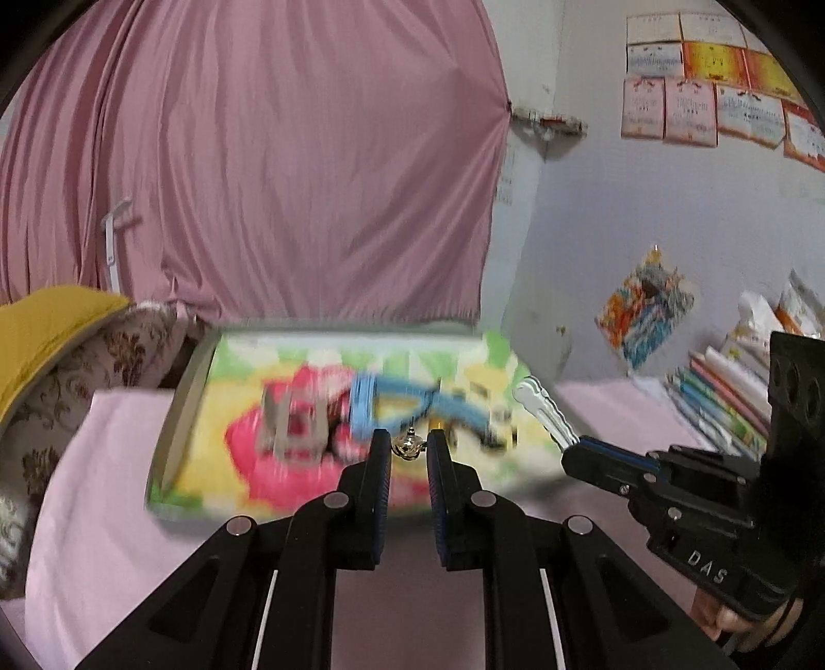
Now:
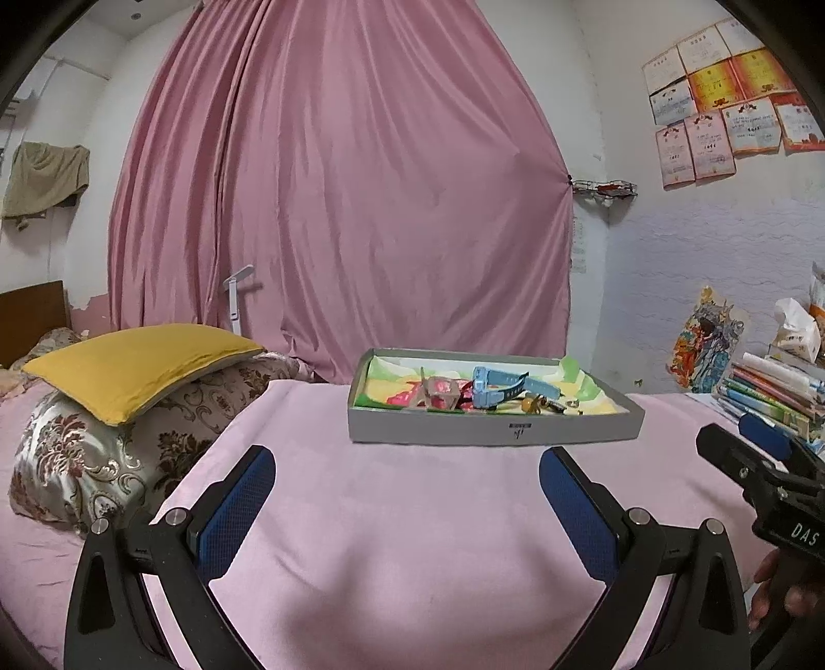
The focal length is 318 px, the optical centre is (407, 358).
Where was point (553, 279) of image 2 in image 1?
[474, 207]
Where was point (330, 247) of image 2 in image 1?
[216, 167]
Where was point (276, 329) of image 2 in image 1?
[157, 268]
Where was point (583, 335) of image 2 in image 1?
[502, 270]
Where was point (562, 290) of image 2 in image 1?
[483, 221]
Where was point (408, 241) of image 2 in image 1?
[306, 157]
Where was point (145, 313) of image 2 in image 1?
[30, 265]
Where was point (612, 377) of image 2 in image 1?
[530, 319]
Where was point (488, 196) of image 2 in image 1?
[409, 110]
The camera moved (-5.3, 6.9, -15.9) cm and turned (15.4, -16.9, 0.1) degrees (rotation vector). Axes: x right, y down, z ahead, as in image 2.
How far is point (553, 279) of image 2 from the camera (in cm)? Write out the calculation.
Match in image 1: (474, 207)
Lens distortion: too large to triangulate
Estimated depth: about 129.3 cm
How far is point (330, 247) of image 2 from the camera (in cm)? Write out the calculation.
Match in image 1: (216, 167)
Lens distortion: too large to triangulate
Estimated depth: about 128.1 cm
